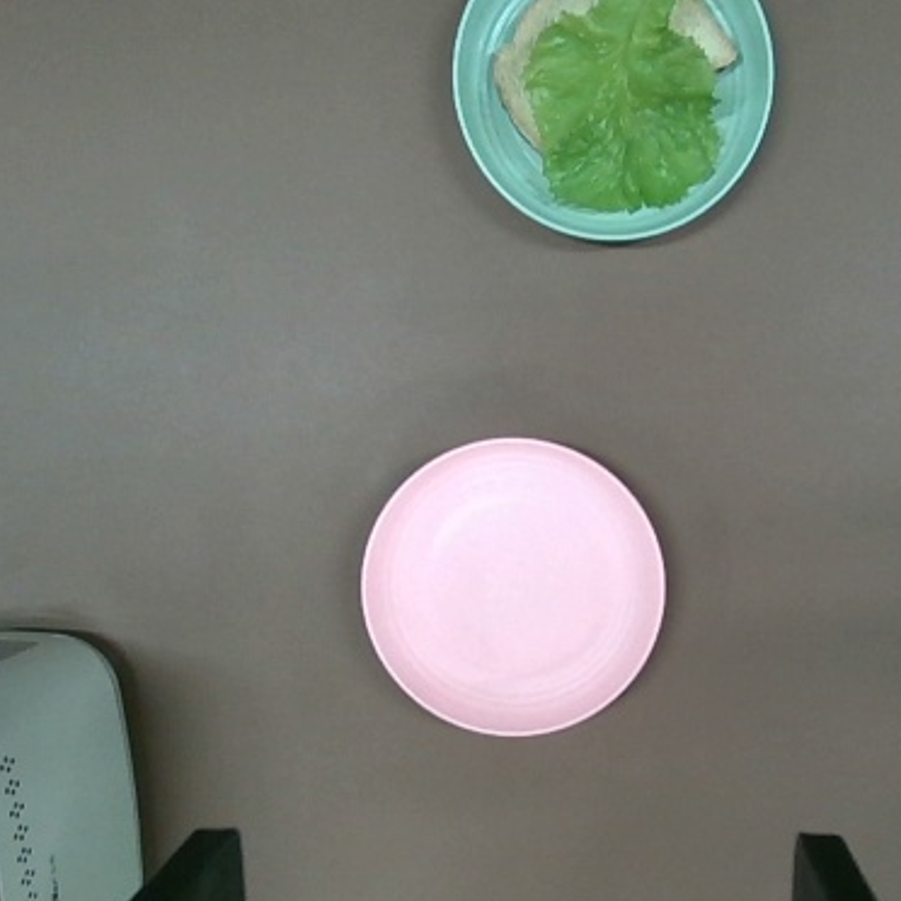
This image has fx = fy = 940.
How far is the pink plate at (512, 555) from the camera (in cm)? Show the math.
True span: about 19.8 cm
Edge pixels: (364, 587), (662, 587)
Span in the image = 662 - 364 = 298 px
Distance from the camera = focal length * true span / span in the image = 940 * 19.8 / 298 = 62.5 cm
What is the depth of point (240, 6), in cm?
59.3
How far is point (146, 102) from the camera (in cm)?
60.0
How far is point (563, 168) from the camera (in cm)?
58.5
